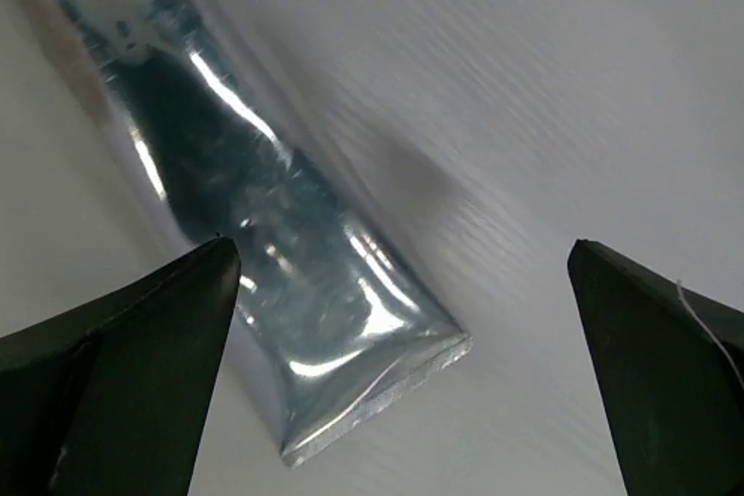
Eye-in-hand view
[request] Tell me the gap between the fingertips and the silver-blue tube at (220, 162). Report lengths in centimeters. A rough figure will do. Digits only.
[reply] 7
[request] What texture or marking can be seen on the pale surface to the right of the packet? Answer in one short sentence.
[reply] It has faint, fine parallel lines running diagonally.
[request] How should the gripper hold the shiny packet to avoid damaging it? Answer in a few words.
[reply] Grip gently, without squeezing hard.
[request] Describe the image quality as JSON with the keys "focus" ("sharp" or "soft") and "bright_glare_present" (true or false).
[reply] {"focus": "soft", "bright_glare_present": true}
